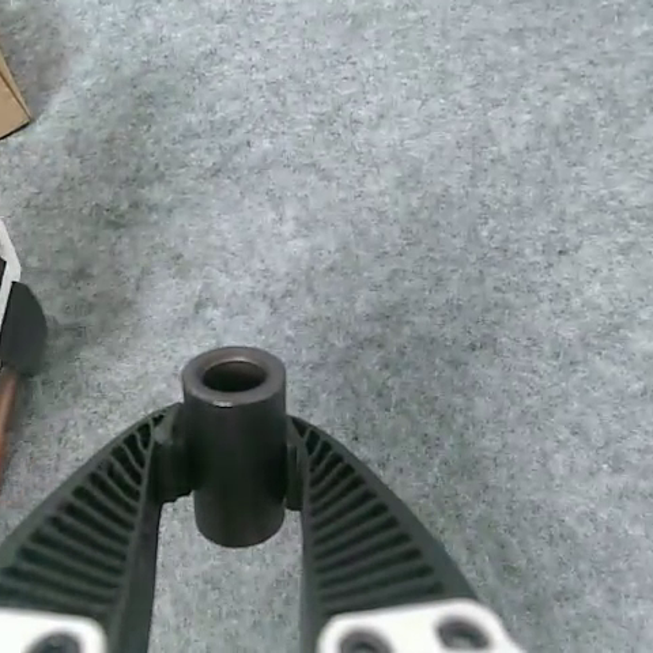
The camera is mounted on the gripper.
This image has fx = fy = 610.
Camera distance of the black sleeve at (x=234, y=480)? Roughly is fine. Estimated at 11 centimetres.
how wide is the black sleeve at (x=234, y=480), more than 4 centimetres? no
